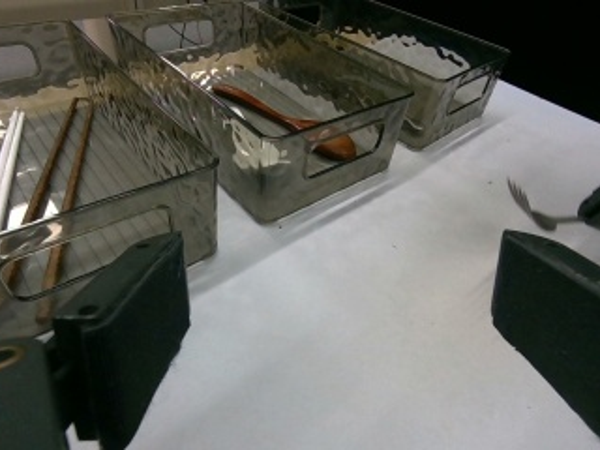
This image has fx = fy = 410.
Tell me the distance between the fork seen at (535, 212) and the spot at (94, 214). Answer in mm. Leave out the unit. 352
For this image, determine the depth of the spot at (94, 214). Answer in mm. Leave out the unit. 199
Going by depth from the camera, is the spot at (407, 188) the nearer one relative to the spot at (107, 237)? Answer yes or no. No.
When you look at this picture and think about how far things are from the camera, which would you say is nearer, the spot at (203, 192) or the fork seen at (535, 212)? spot at (203, 192)
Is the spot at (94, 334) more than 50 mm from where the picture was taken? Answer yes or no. Yes.
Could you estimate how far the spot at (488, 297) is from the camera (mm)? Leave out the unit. 282
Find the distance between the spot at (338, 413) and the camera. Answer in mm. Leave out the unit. 214
